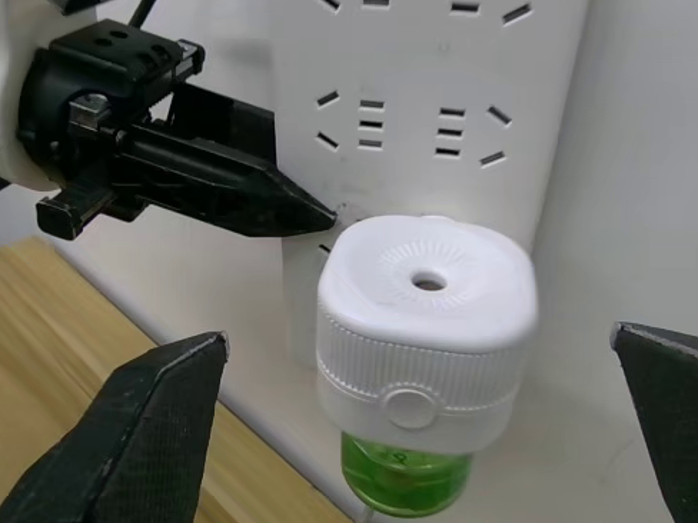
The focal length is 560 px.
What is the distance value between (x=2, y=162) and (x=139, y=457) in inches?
6.13

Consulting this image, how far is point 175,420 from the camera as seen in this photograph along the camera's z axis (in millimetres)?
78

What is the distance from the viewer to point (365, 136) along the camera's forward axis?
6.76 inches

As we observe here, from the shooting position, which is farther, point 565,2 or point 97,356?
point 97,356

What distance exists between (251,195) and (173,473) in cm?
11.4

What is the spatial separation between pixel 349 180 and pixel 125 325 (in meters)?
0.421

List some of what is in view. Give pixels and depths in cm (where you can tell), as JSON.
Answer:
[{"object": "green liquid bottle", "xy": [405, 473]}, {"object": "mosquito repellent heater", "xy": [425, 320], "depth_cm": 12.3}]

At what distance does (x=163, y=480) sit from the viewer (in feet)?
0.238

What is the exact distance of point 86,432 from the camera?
6.8 cm

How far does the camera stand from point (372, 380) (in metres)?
0.127

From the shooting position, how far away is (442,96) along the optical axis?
159mm

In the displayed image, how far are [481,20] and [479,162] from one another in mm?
39

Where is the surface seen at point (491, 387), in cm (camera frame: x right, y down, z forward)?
(3.3, 2.9, 12.6)

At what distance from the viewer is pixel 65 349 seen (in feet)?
1.653

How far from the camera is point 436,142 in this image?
0.166 metres

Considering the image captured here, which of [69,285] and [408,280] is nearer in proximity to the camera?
[408,280]

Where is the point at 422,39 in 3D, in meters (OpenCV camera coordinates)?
(0.020, -0.060, 0.152)
